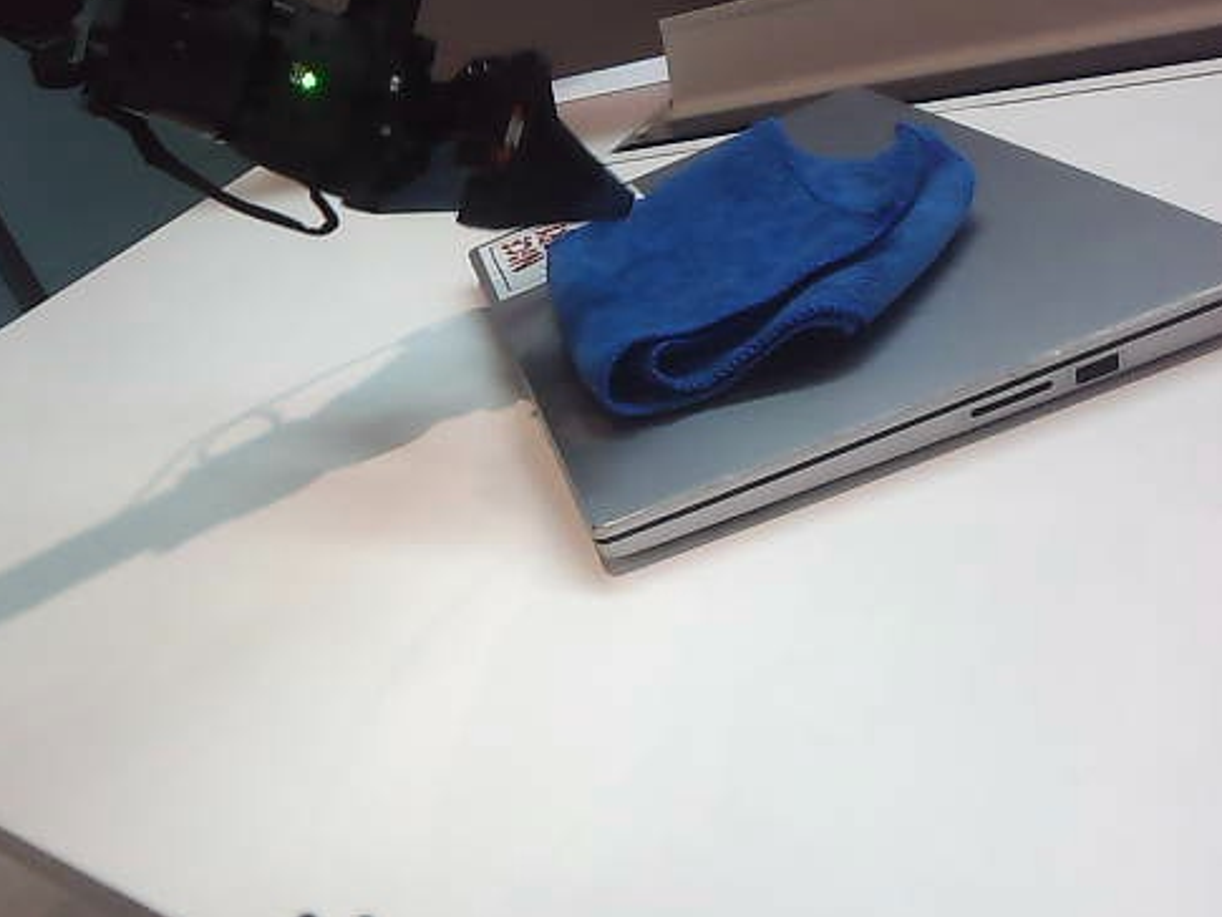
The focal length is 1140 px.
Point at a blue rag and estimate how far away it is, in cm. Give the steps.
Location: (769, 245)
Opposite edges: (573, 362), (949, 147)
Size in pixels = sqrt((949 - 573)^2 + (362 - 147)^2) = 433 px
True size: about 17.2 cm
Depth = focal length * true size / size in pixels = 1140 * 17.2 / 433 = 45.3 cm
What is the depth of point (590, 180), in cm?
44.2
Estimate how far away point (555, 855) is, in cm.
28.4
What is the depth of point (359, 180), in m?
0.428
